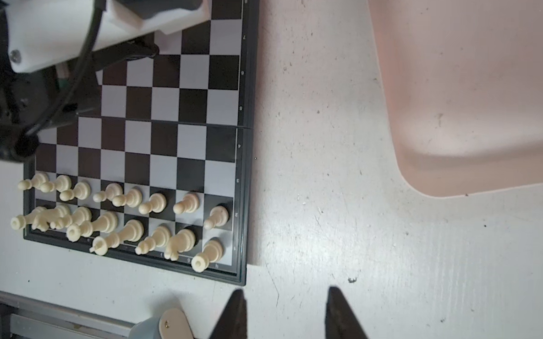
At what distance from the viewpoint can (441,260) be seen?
242 millimetres

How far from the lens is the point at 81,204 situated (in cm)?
31.4

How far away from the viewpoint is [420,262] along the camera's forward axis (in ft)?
0.811

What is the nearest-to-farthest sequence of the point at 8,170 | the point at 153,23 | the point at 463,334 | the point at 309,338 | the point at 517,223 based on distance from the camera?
the point at 153,23, the point at 517,223, the point at 463,334, the point at 309,338, the point at 8,170

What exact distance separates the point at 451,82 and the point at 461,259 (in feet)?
0.414

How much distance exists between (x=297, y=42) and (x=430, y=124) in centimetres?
12.3

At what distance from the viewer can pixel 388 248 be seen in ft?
0.829

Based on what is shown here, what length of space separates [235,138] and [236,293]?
17.1 centimetres

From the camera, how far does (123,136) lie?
288 mm

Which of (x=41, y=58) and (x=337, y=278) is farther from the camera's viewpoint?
(x=337, y=278)

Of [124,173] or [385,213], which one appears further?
[124,173]

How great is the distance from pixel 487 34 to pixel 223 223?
0.242m

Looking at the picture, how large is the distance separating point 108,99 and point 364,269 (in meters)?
0.268

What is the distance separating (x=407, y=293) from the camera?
25.4 cm

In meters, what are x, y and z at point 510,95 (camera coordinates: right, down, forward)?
(0.171, -0.050, 0.208)

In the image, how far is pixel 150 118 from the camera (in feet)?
0.909

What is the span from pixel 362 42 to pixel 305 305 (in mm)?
213

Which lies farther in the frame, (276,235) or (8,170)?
(8,170)

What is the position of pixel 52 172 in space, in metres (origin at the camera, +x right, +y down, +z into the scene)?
(-0.220, 0.001, 0.321)

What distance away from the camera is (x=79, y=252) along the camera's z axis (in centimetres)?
35.0

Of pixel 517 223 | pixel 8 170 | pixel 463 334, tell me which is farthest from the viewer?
pixel 8 170

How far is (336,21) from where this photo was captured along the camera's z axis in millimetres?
237

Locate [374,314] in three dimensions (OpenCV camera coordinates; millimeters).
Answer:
(85, 110, 264)
